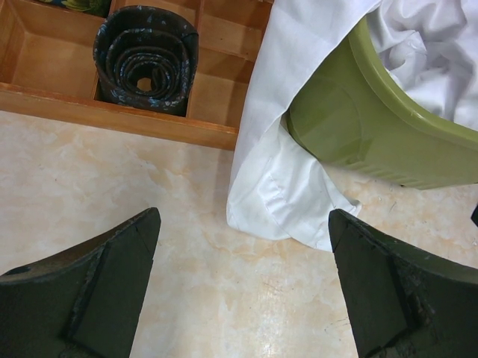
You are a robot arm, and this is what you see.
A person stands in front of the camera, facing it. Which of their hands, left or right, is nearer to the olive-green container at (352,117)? left
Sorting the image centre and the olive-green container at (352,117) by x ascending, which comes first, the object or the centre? the centre
